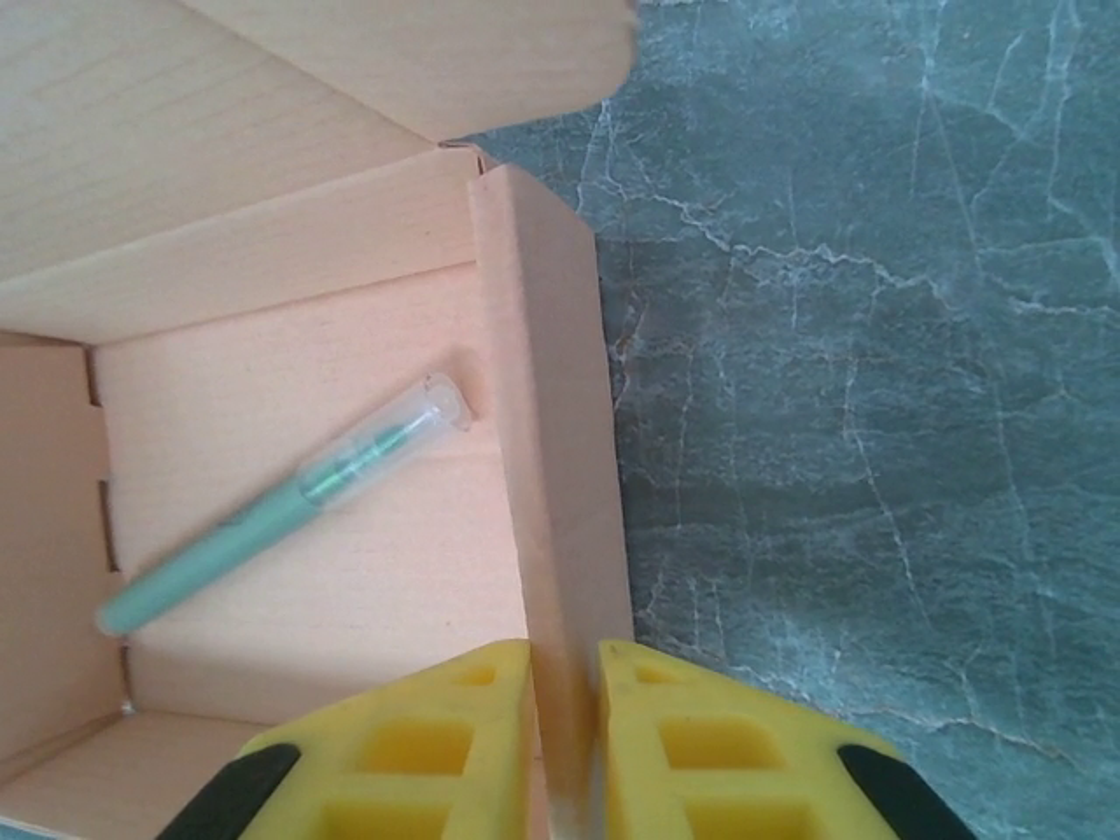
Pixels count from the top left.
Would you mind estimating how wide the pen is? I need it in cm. 1.1cm wide.
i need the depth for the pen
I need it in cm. That's 14.9cm.
